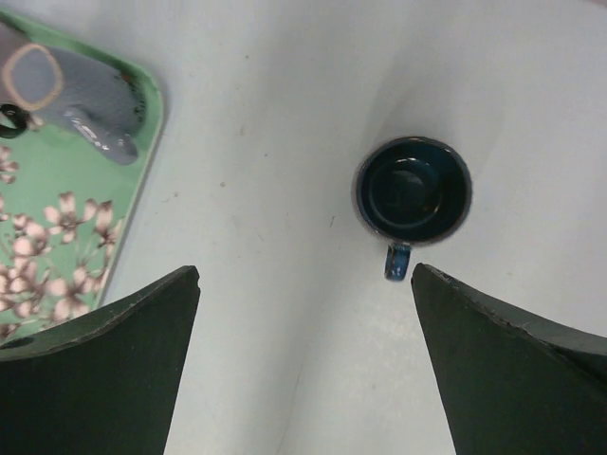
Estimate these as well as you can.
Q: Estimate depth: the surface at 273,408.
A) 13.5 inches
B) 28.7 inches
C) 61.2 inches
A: A) 13.5 inches
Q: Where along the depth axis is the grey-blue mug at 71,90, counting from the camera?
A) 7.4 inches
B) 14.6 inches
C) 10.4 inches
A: C) 10.4 inches
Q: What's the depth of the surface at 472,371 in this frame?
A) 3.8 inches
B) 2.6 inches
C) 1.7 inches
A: A) 3.8 inches
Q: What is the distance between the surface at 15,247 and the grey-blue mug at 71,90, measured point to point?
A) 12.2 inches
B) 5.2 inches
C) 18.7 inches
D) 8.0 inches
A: D) 8.0 inches
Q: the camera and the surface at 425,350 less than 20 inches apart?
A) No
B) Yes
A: B) Yes
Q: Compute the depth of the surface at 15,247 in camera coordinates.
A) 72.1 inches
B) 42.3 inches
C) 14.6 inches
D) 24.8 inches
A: C) 14.6 inches
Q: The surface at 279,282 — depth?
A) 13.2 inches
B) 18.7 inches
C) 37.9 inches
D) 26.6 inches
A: A) 13.2 inches
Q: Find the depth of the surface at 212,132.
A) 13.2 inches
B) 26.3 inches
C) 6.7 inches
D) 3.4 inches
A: A) 13.2 inches
